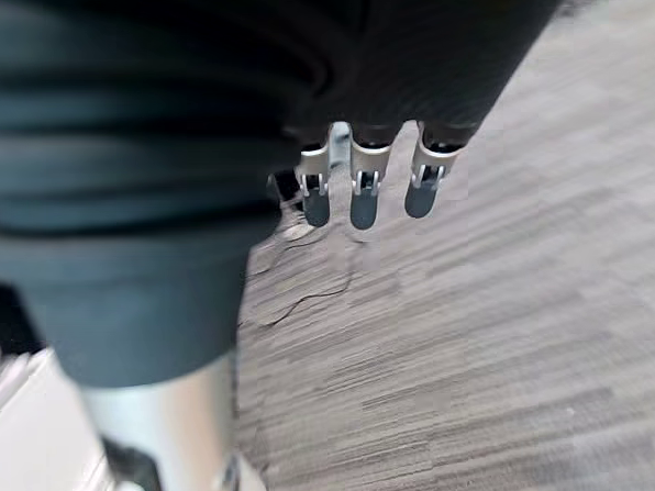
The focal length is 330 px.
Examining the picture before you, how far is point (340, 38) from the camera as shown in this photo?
68mm

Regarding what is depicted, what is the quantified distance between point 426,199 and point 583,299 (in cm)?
74.3

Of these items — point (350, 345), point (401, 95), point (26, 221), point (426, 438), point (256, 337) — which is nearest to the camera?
point (26, 221)

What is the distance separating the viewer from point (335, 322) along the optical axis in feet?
3.274

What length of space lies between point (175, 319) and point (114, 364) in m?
0.018

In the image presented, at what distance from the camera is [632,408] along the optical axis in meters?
0.557

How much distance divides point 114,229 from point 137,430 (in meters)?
0.053

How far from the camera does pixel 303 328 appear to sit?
3.409 ft

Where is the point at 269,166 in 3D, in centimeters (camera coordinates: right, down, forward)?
(-1.3, -1.8, 7.6)

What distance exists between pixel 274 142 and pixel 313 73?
0.055 feet

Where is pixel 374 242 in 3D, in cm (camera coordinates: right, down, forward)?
(16.3, -1.0, 116.8)

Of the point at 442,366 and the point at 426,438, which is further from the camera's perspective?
the point at 442,366

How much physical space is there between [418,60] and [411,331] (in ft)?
2.811

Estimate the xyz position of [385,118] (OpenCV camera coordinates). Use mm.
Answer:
(15, -34, 91)

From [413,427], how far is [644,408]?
39.9 centimetres

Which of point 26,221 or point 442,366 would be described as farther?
point 442,366

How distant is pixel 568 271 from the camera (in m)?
0.781

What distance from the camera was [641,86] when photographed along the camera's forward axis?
3.514 feet

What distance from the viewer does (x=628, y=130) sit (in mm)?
978

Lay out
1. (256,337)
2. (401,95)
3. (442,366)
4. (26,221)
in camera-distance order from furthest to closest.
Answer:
(256,337) → (442,366) → (401,95) → (26,221)

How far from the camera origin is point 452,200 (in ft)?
3.719

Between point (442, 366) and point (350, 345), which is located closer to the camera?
point (442, 366)

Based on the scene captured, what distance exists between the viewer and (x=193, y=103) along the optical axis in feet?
0.203
